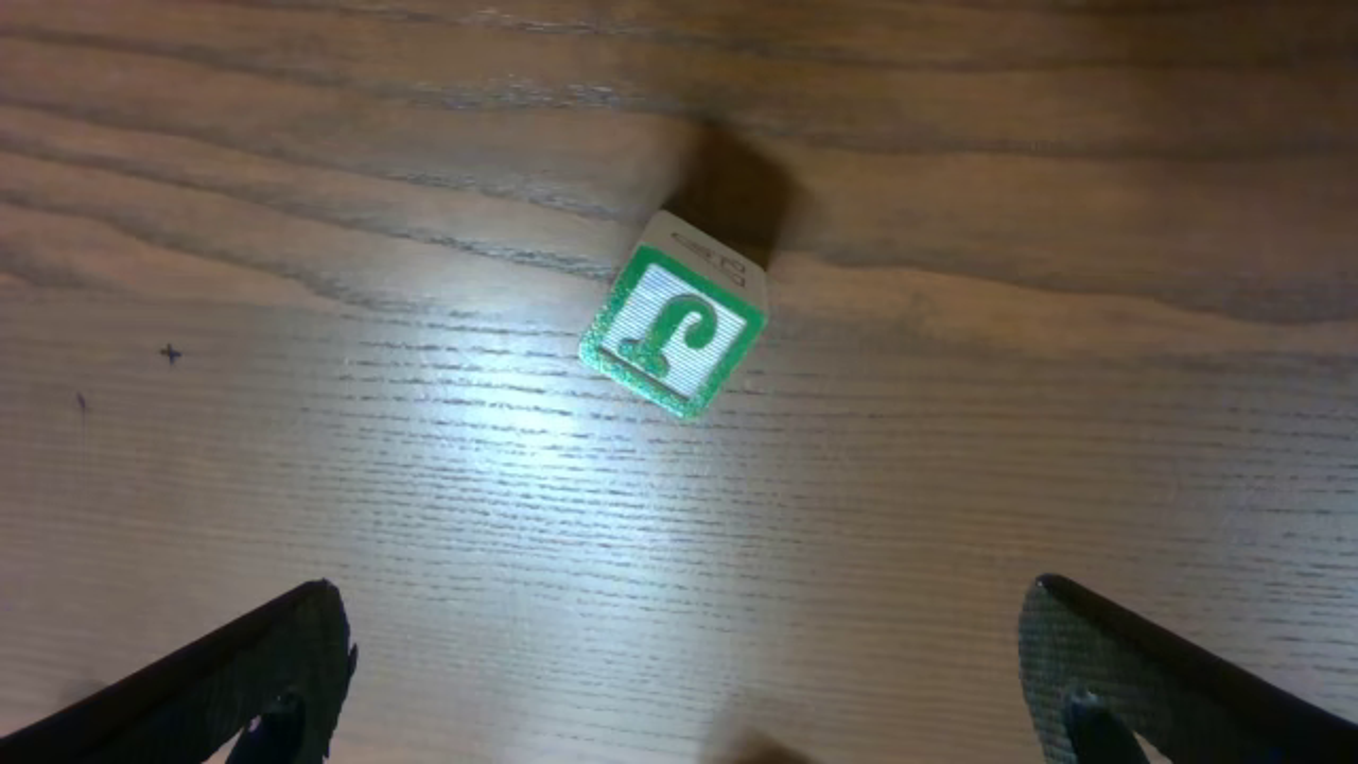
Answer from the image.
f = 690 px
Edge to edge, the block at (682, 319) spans 1.2 inches.
